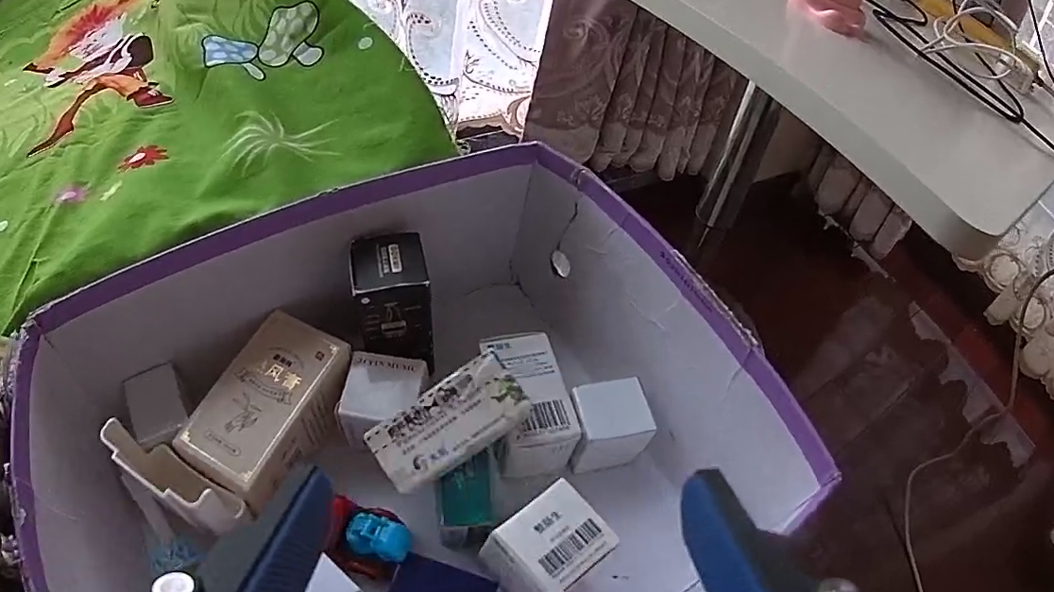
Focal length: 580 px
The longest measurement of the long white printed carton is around 3.0 inches.
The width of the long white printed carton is 1.5 inches.
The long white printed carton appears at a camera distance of 10.5 inches.
